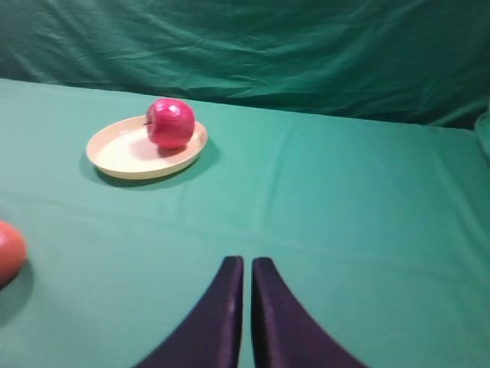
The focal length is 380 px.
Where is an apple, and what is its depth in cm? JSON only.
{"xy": [171, 123], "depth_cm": 55.8}
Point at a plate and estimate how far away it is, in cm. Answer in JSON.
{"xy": [122, 156], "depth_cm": 60.0}
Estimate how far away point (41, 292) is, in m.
0.391
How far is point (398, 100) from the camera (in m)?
0.685
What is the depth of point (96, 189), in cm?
53.3
